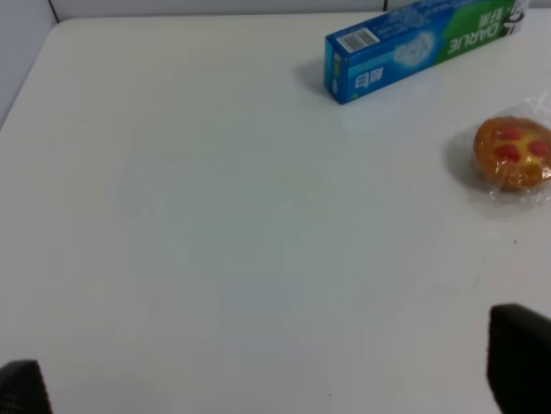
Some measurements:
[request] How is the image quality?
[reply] Slightly soft, but evenly lit
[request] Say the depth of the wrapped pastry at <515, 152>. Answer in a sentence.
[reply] The camera depth at the wrapped pastry at <515, 152> is 47.2 cm.
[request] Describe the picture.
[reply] A blue and green Darlie box and a round, plastic-wrapped pastry-like item sit on a white table, with dark gripper tips at the bottom corners.
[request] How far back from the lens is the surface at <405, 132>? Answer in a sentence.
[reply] The z-distance from the camera to the surface at <405, 132> is 54.2 cm.
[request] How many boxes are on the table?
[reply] There is one box on the table.
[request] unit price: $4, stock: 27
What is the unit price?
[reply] $4
